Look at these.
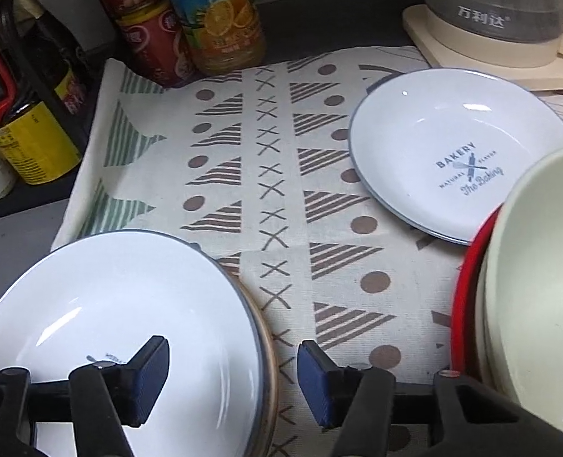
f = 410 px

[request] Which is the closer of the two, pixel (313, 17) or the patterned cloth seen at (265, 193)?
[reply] Between pixel (313, 17) and the patterned cloth seen at (265, 193), the one that comes first in depth is the patterned cloth seen at (265, 193).
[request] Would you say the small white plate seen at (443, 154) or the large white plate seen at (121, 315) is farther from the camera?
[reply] Of the two, the small white plate seen at (443, 154) and the large white plate seen at (121, 315), the farther is the small white plate.
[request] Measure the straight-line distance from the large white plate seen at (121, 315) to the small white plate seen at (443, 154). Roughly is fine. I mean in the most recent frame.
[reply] The real-world distance between the large white plate seen at (121, 315) and the small white plate seen at (443, 154) is approximately 252 mm.
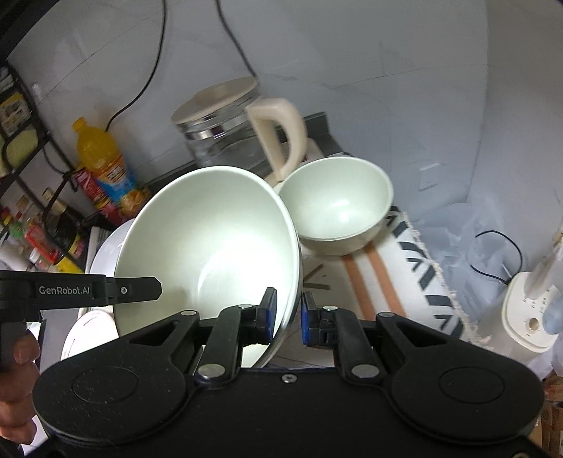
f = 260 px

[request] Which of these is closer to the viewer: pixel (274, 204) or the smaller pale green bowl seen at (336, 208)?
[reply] Between pixel (274, 204) and the smaller pale green bowl seen at (336, 208), the one that comes first in depth is pixel (274, 204).
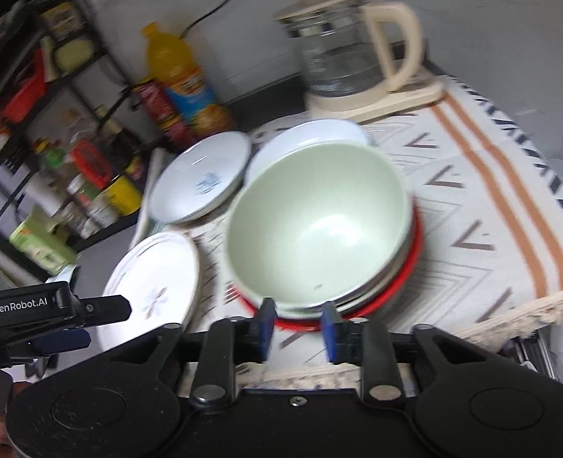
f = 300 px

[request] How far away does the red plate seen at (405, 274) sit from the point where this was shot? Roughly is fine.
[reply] In this image, the depth of the red plate seen at (405, 274) is roughly 195 mm.
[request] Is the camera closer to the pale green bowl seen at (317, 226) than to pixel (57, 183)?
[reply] Yes.
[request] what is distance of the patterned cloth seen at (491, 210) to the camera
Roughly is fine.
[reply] The camera sees the patterned cloth seen at (491, 210) at a depth of 268 mm.
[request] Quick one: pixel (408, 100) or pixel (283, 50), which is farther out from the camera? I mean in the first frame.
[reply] From the camera's viewpoint, the farther of pixel (283, 50) and pixel (408, 100) is pixel (283, 50).
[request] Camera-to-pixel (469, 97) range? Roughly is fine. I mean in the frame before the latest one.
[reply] The distance between the lens and pixel (469, 97) is 571 mm.
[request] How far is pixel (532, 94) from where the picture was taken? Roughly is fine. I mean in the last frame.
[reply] The range from the camera to pixel (532, 94) is 548 mm.
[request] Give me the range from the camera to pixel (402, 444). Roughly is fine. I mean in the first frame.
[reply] The picture puts pixel (402, 444) at a depth of 192 mm.
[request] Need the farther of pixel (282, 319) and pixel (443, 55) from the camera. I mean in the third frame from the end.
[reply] Of the pair pixel (282, 319) and pixel (443, 55), the one farther out is pixel (443, 55).
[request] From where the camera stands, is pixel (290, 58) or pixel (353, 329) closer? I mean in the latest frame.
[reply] Between pixel (353, 329) and pixel (290, 58), the nearer to the camera turns out to be pixel (353, 329).
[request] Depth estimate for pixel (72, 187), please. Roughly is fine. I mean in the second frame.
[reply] The scene depth at pixel (72, 187) is 464 mm.
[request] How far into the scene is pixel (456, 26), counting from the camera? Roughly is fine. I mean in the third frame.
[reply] The z-distance from the camera to pixel (456, 26) is 452 mm.
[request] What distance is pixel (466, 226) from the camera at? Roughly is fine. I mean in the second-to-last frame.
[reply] Along the camera's viewing axis, pixel (466, 226) is 778 mm out.
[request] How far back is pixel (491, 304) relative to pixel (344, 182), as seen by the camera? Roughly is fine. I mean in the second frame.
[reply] The camera's distance to pixel (491, 304) is greater than its distance to pixel (344, 182) by 229 mm.
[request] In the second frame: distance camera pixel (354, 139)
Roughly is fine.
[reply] The camera sees pixel (354, 139) at a depth of 622 mm.
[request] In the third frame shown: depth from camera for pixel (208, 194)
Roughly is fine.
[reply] The camera sees pixel (208, 194) at a depth of 489 mm.
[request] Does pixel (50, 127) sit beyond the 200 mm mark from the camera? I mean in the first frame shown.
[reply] Yes.
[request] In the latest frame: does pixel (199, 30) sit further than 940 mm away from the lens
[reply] No.
